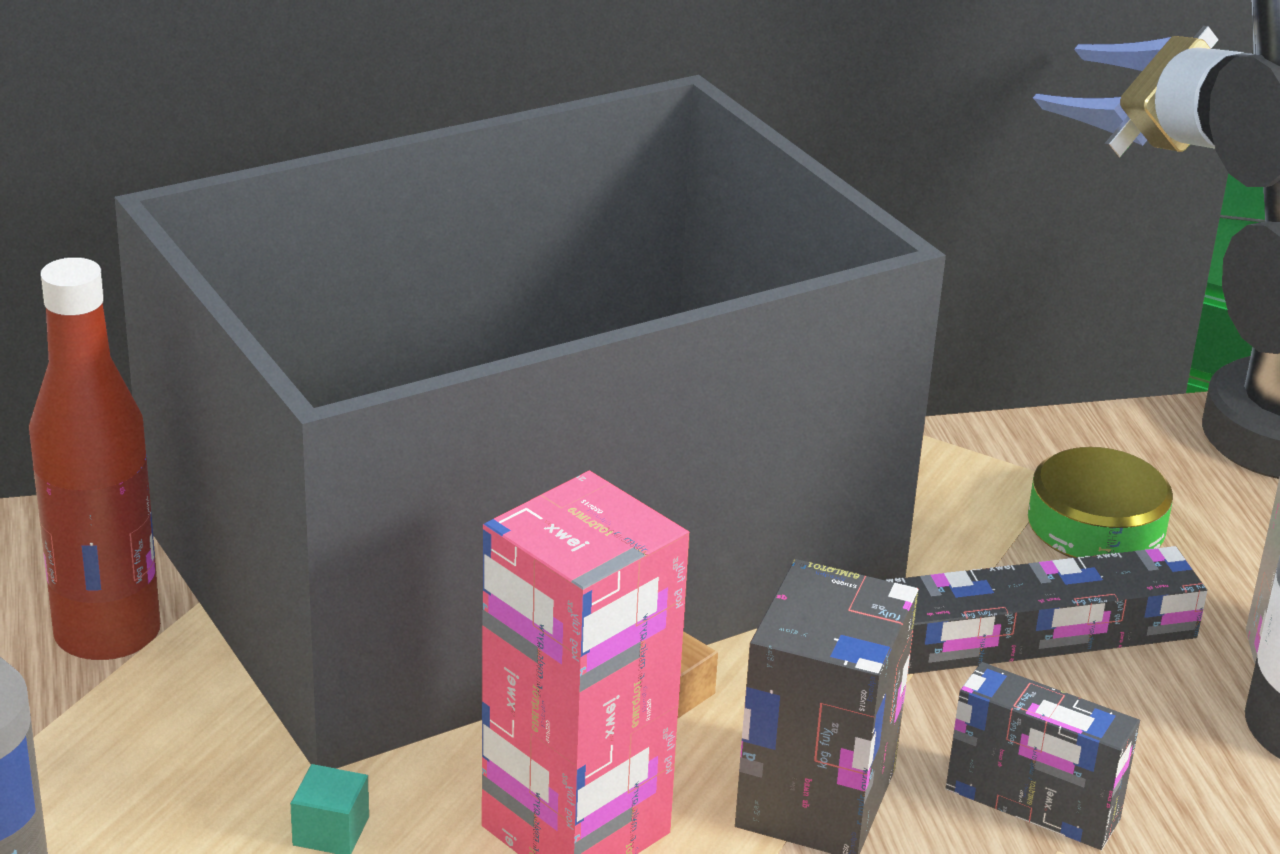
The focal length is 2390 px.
the can at column 1099, row 502 depth from viewpoint: 5 feet
shallower of point column 474, row 770 and point column 329, row 107: Point column 474, row 770
the box at column 1053, row 608 range from camera: 4 feet
range to the block at column 330, row 810: 4 feet
